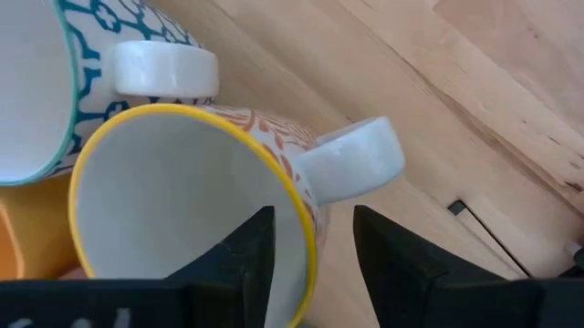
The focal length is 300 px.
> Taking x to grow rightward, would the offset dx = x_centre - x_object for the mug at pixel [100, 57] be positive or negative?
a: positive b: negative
a
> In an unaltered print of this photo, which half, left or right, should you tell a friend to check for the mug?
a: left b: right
a
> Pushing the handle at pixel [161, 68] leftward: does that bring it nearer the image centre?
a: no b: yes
a
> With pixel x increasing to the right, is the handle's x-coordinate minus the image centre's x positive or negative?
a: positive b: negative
b
